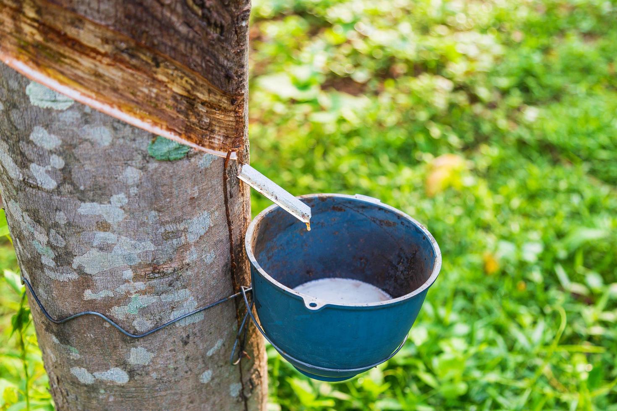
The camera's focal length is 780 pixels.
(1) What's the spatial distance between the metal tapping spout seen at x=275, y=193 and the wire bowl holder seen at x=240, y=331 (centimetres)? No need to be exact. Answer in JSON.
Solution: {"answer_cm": 12}
